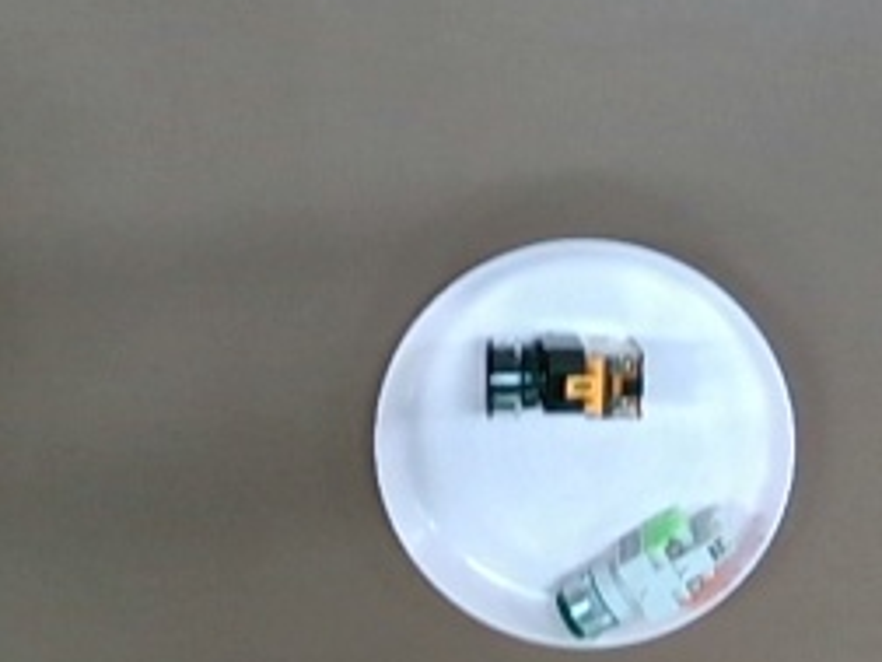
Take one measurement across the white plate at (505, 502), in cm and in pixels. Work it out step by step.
True span ≈ 18.4 cm
Edge pixels: (376, 443), (792, 443)
Apparent span = 792 - 376 = 416 px
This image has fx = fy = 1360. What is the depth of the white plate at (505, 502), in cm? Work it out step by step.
Distance = focal length × true span / apparent span = 1360 × 18.4 / 416 = 60.2 cm
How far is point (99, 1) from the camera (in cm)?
58.6
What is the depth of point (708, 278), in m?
0.601
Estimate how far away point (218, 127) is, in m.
0.593
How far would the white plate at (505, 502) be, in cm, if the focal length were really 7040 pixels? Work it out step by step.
Distance = focal length × true span / apparent span = 7040 × 18.4 / 416 = 311.4 cm
